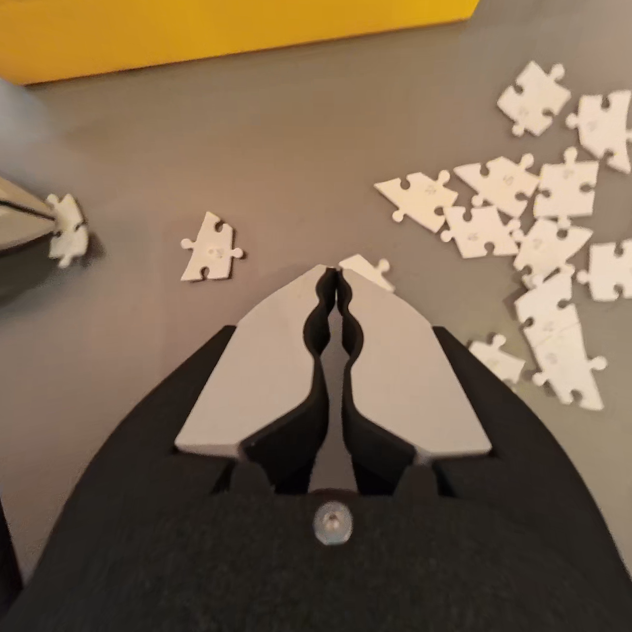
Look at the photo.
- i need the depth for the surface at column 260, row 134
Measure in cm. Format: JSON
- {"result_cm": 17.8}
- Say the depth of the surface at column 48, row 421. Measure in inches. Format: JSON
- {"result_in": 7.8}
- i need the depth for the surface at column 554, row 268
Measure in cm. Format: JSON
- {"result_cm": 15.5}
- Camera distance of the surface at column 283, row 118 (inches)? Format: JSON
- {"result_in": 6.9}
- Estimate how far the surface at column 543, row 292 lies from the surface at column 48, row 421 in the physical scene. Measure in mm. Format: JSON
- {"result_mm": 276}
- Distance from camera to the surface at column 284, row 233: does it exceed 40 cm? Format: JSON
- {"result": false}
